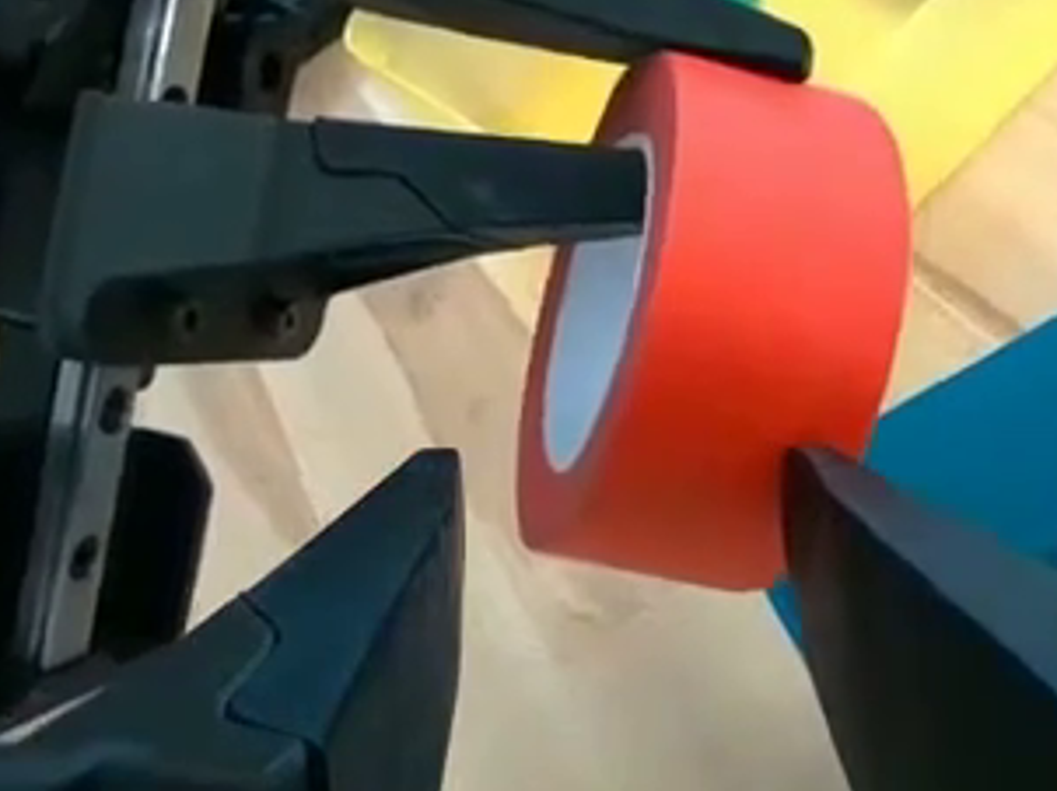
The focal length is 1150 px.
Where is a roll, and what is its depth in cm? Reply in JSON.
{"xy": [715, 330], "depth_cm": 10.7}
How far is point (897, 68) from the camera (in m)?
0.294
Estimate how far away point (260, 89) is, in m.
0.178
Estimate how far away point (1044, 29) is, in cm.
32.4
